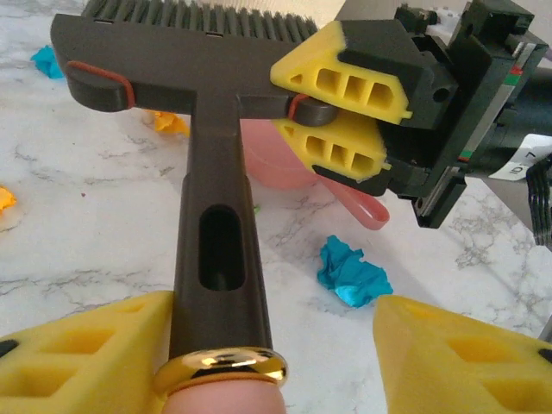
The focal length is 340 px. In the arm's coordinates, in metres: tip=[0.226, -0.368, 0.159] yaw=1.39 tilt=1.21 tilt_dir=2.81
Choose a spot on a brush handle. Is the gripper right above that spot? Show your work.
Brush handle: at (216, 224)
Spot straight below the gripper: (187, 393)
Gap right in the image ≈ -0.022 m, ignoring height (the point only appears right of the landing spot because of the viewpoint)
Gap up in the image ≈ 0.018 m
Image right, in the arm's axes = (cos(yaw), sin(yaw)) = (cos(1.39), sin(1.39)) = (0.180, 0.984)
Image up, in the arm's axes = (-sin(yaw), cos(yaw)) = (-0.984, 0.180)
Move = gap right × image right + gap up × image up = -0.022 × (0.180, 0.984) + 0.018 × (-0.984, 0.180) = (-0.022, -0.018) m
Goal = tip + move = (0.226, -0.368) + (-0.022, -0.018) = (0.204, -0.386) m
Length of the move = √((-0.022)² + (-0.018)²) = 0.028 m
Lined up (within 0.02 m)? 0.028 ≥ 0.02, so no
